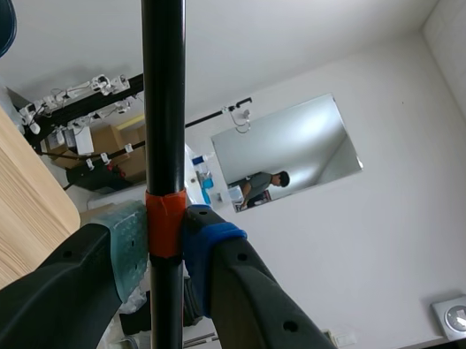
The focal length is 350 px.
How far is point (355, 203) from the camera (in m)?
2.467
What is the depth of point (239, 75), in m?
2.359
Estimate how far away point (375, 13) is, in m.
2.118
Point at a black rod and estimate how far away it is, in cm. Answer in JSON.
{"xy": [164, 128], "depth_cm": 10.6}
